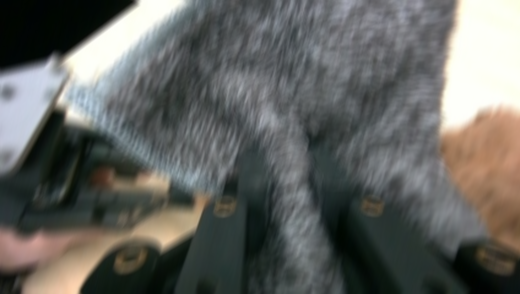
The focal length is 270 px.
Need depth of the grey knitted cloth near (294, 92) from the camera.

about 9.6 cm

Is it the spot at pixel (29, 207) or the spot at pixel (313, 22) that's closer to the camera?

the spot at pixel (313, 22)

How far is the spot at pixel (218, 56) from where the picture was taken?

about 10.1 cm

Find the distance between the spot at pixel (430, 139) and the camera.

about 8.3 cm

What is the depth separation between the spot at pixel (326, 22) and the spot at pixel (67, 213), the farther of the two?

about 5.8 cm

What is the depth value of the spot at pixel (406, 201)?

about 8.0 cm

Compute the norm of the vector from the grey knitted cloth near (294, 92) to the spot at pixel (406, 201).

about 5.1 cm

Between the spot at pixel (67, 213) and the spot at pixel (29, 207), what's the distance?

about 1.7 cm

